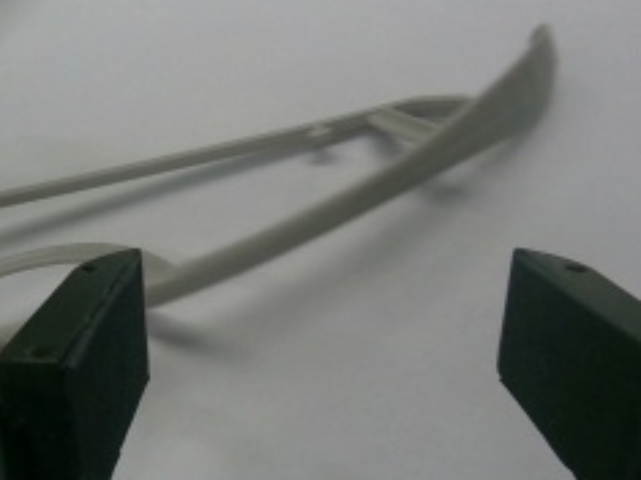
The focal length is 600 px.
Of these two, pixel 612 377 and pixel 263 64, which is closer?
pixel 612 377

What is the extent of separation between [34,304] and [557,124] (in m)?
0.225

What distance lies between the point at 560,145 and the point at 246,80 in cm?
15.0

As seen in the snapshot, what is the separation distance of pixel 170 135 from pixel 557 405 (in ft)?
0.781

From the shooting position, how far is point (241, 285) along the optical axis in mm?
225

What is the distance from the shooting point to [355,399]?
188 mm

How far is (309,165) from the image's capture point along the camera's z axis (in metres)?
0.254

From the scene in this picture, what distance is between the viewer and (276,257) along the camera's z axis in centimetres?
22.9

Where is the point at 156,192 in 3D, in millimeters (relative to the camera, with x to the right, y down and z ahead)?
(-75, -22, 266)

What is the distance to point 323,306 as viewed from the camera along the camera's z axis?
0.693 ft

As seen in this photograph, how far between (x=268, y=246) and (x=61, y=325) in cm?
15.9

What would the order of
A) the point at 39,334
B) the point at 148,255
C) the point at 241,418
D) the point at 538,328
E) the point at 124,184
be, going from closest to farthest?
the point at 39,334 < the point at 538,328 < the point at 241,418 < the point at 148,255 < the point at 124,184

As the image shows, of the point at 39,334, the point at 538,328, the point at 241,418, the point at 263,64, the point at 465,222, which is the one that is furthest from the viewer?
the point at 263,64

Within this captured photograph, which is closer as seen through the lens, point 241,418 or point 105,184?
point 241,418

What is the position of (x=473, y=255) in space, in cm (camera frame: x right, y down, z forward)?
(5.2, 0.5, 21.1)

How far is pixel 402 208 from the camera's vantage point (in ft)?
0.753

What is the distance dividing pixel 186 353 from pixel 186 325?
12 mm

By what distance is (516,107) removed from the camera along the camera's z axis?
0.811 feet

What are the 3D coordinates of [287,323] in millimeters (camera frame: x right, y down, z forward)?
(-12, 30, 210)

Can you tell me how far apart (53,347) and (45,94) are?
1.037ft

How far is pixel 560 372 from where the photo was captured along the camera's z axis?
0.090 metres

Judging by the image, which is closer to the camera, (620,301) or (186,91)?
(620,301)

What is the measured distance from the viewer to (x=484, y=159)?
23.5cm
